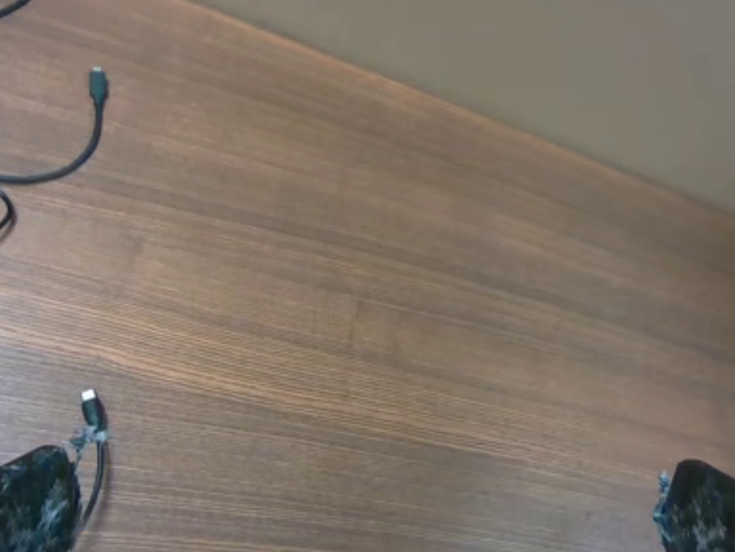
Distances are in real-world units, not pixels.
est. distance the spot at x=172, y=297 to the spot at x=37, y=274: 84 millimetres.
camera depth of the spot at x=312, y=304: 466 millimetres.
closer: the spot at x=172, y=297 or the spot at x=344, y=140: The spot at x=172, y=297.
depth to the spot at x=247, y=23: 603 millimetres.
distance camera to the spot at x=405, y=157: 591 millimetres.
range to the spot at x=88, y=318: 396 millimetres.
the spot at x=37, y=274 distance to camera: 398 millimetres.
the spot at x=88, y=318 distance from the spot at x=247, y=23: 348 millimetres.
